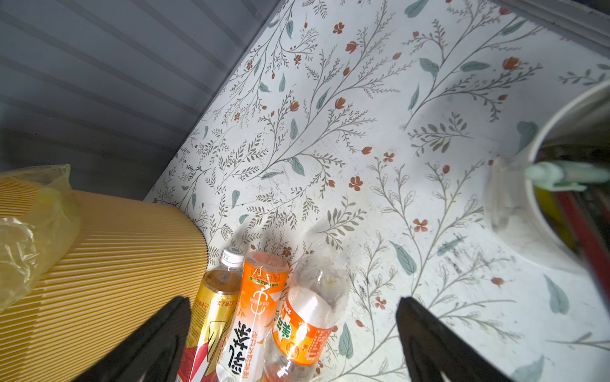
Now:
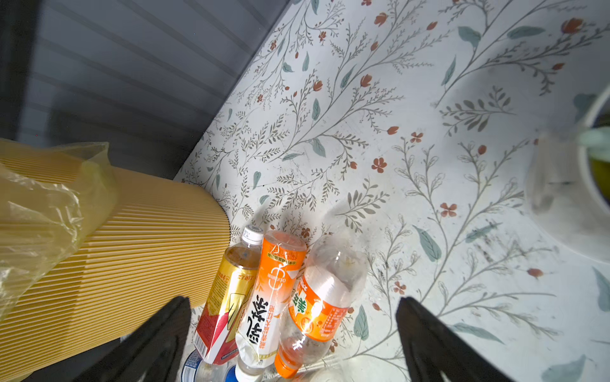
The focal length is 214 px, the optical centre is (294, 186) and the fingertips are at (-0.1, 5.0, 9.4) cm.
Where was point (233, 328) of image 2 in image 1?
[214, 359]
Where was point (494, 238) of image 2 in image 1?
[461, 251]
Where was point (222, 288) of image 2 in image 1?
[200, 317]
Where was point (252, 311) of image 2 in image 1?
[234, 339]
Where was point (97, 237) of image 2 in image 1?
[55, 273]
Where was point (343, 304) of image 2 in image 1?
[327, 325]
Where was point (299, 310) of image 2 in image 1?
[284, 335]
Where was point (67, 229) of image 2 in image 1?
[18, 268]
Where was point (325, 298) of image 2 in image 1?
[309, 321]
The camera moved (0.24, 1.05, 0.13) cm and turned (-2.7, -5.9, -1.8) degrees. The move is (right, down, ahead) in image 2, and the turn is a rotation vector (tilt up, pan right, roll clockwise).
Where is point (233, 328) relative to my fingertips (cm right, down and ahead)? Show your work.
In image 1: (214, 359)
Lens distortion: small
With the camera's turn undone = (214, 359) rotated by (2.7, 5.9, 1.8) degrees = (236, 336)
Parallax in y = 336 - 328 = 8 px, too small to triangulate
Depth by eye: about 29.8 cm
Right of the camera: about -8.4 cm
Down from the camera: about 18.4 cm
Offset = (right, down, depth) - fingertips = (-8.4, 18.4, 29.8) - (-0.1, 5.0, 9.4) = (-8.3, 13.4, 20.4) cm
Between the fingers? no
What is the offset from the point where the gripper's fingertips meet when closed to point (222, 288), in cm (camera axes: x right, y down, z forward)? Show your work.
In image 1: (200, 317)
Lens distortion: small
With the camera's turn undone = (200, 317) rotated by (2.7, 5.9, 1.8) degrees = (224, 296)
Parallax in y = 296 - 288 = 8 px, too small to triangulate
Depth by eye: about 29.4 cm
Right of the camera: about -9.9 cm
Down from the camera: about 13.1 cm
Offset = (right, down, depth) - fingertips = (-9.9, 13.1, 29.4) - (-0.1, 5.0, 9.4) = (-9.8, 8.1, 20.0) cm
Between the fingers? no
